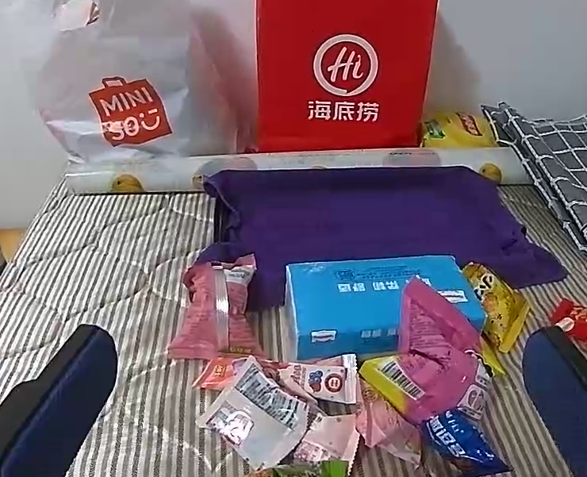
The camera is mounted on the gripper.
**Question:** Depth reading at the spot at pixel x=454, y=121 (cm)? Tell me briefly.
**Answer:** Maybe 72.6 centimeters.

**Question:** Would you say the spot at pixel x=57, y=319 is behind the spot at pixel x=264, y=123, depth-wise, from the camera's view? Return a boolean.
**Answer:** False

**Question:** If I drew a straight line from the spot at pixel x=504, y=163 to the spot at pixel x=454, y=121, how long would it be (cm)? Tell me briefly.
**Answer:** Somewhere around 12.0 centimeters.

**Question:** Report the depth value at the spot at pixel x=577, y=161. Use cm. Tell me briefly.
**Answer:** Maybe 64.0 centimeters.

